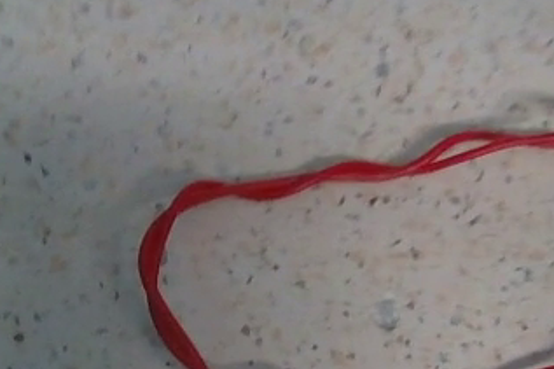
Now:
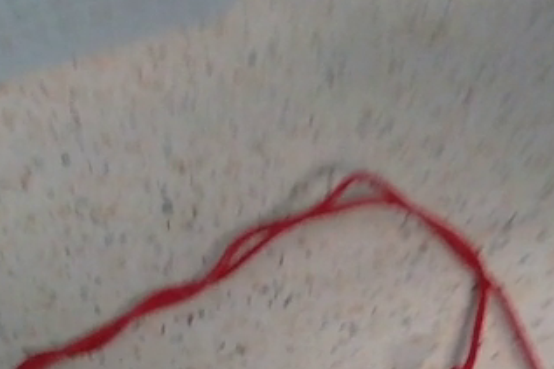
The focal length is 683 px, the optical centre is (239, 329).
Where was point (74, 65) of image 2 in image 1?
out of view
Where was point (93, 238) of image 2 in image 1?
[295, 71]
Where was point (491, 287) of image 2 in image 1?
out of view
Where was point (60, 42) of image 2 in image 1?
out of view
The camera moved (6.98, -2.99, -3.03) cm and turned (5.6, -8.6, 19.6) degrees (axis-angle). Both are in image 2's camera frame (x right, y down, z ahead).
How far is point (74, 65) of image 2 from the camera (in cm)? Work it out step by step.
Same point in image 1: out of view, so can't triangulate
Depth ~ 23.8 cm
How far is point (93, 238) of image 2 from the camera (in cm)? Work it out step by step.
Same point in image 1: (295, 71)
Lens distortion: small
With the camera's turn undone = (295, 71) rotated by (-5.6, 8.6, -19.6) degrees = (317, 120)
Parallax in x = 317 - 93 = 224 px
Pixels from centre = 317 - 239 = 78 px
Depth = (focal length * move right - pixels from centre * move ahead) / parallax = (683 * 6.98 - 78 * (-3.03)) / 224 = (4767.34 - (-236.34)) / 224 = 5003.68 / 224 = 22.3 cm
